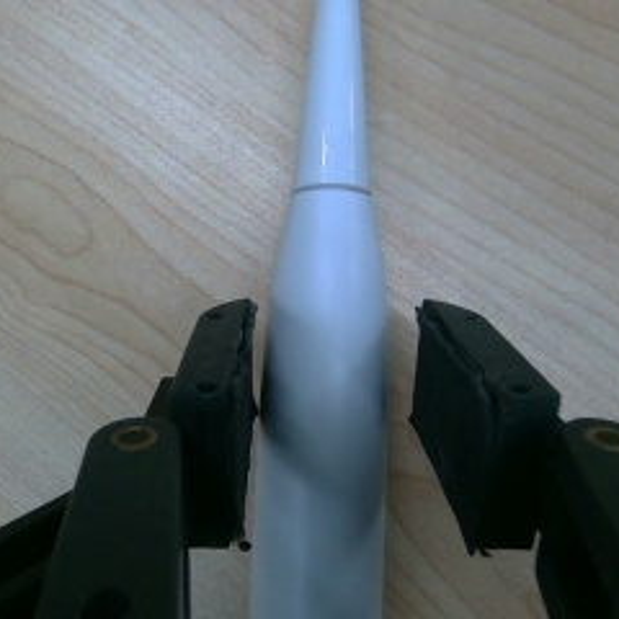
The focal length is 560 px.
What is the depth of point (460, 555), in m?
0.118
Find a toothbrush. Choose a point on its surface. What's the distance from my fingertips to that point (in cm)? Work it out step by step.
Where the fingertips would meet: at (332, 341), depth ≈ 11.2 cm
Toothbrush: at (318, 568), depth ≈ 8.6 cm
Ahead = object depth - fingertip depth = 8.6 - 11.2 = -2.6 cm
Right of the fingertips ≈ -0.4 cm
Down from the fingertips ≈ 3.3 cm
Total distance = √(ahead² + right² + down²) = √((-2.6)² + (-0.4)² + 3.3²) = 4.2 cm
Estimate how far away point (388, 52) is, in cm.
12.5
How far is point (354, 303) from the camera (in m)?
0.090
